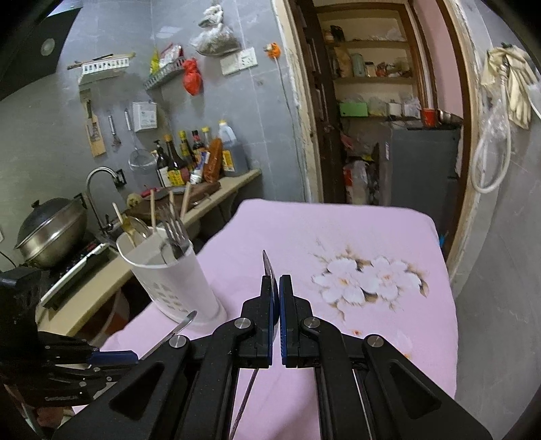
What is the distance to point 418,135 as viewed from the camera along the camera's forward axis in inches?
31.12

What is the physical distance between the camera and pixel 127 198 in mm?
808

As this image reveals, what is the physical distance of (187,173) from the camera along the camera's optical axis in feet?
2.937

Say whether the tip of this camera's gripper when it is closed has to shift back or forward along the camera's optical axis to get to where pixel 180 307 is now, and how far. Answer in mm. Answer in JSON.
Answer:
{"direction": "forward", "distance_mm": 110}

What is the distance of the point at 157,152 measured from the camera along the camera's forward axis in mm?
853

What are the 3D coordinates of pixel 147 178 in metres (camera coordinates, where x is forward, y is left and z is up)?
(0.912, 0.641, 0.255)

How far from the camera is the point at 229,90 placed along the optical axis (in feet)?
2.426

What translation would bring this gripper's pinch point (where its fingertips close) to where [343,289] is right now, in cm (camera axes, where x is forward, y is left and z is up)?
(15.5, -10.4, -5.3)

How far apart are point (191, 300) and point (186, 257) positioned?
61mm

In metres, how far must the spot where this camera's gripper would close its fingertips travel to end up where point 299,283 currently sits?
0.196

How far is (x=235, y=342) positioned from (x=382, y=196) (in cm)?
152.7

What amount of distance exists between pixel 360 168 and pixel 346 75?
908 mm

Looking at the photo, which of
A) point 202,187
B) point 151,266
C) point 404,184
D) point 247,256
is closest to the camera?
point 151,266

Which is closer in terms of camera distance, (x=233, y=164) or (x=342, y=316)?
(x=342, y=316)

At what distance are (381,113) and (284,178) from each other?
134.9 centimetres

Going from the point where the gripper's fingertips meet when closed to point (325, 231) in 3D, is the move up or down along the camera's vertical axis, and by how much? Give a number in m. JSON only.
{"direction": "up", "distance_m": 0.031}

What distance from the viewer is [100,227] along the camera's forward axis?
0.617 meters

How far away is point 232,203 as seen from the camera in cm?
91.5

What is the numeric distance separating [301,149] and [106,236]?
0.855m

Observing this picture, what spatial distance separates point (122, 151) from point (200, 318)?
37.06 inches

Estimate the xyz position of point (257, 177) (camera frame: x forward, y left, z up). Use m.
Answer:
(0.927, 0.066, 0.230)

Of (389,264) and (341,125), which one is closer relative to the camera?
(389,264)

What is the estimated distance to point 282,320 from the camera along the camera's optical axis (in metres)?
0.084

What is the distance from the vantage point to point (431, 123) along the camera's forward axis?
79.6 cm

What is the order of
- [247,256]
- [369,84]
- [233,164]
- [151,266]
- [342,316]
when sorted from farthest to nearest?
[369,84], [233,164], [247,256], [342,316], [151,266]

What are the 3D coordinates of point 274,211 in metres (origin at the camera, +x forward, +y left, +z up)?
(0.506, -0.005, 0.041)
